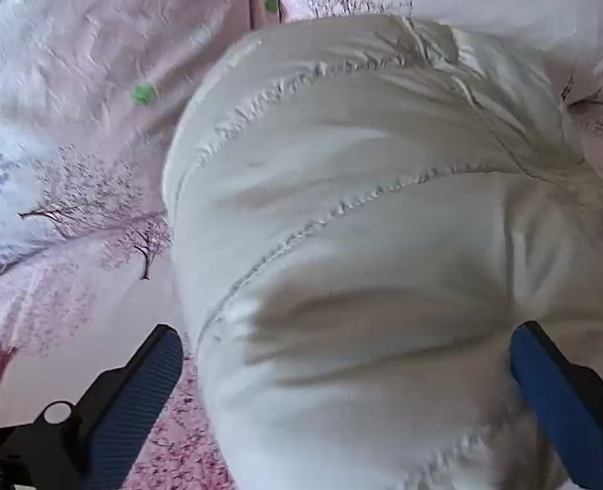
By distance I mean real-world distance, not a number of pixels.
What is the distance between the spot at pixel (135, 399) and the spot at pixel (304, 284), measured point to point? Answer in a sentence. I'd say 60 mm.
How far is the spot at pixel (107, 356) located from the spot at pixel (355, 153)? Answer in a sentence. My estimate is 240 mm.
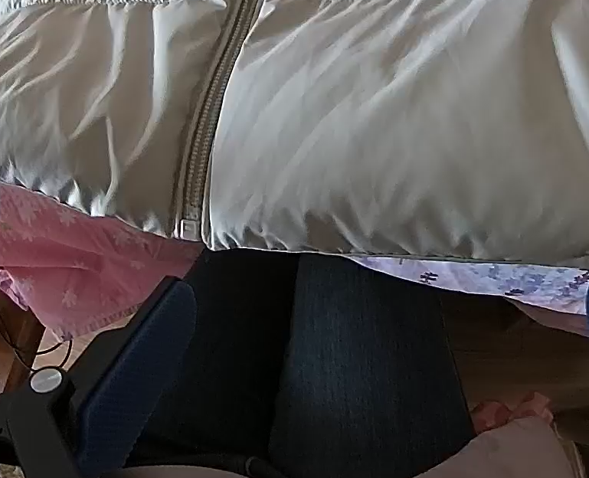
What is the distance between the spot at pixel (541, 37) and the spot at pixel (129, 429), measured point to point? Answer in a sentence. I'd say 150 mm.
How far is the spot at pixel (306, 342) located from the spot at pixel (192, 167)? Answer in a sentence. My estimate is 247 mm.
